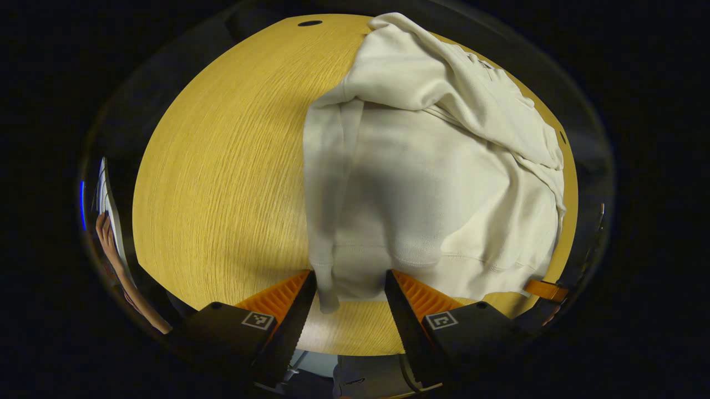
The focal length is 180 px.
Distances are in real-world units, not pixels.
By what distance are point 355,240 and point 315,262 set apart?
0.102 feet

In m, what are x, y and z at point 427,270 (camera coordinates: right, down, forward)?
(0.052, 0.055, 0.110)

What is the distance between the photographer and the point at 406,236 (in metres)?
0.105

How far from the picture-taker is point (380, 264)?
4.44 inches

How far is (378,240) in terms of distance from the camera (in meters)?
0.111

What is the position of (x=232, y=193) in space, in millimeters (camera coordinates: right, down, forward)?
(-92, -9, 111)

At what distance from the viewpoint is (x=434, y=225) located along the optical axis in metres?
0.105

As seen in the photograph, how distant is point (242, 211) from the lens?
0.114 m

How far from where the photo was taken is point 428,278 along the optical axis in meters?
0.112

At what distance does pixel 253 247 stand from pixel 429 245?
12.9 cm

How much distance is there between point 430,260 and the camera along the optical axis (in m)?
0.106

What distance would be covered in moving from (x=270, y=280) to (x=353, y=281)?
0.232 feet

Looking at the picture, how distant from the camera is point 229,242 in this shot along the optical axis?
11.7 cm

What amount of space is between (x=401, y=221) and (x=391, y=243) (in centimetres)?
1.7

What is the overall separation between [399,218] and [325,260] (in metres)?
0.056

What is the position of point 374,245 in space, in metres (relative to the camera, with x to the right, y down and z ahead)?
(0.013, 0.031, 0.112)

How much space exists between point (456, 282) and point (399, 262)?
62mm

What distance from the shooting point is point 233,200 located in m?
0.112
